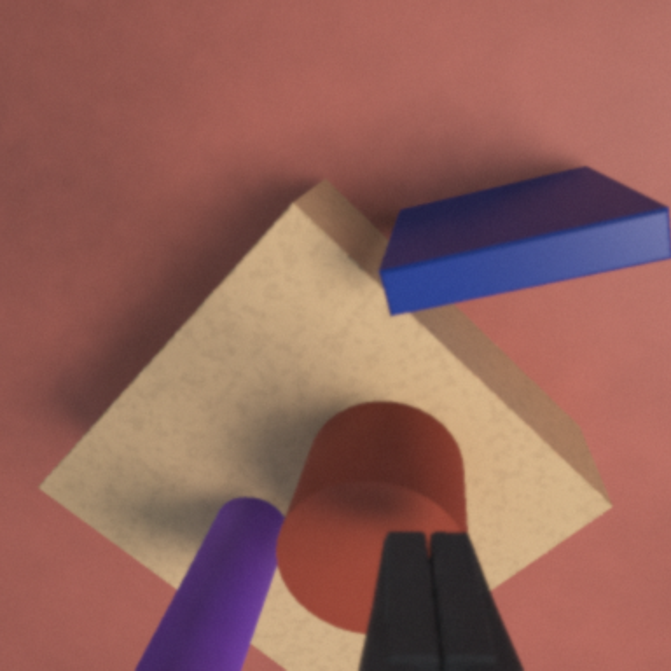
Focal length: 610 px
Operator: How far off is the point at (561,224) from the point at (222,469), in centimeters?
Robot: 12.8 cm
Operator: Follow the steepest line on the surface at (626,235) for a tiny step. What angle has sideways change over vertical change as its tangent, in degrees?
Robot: 90°
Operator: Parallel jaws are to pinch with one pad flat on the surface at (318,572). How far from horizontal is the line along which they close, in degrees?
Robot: 90°
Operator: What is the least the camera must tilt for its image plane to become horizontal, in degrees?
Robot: 24°
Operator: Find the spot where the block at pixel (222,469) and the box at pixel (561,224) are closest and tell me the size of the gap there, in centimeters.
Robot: 0.5 cm
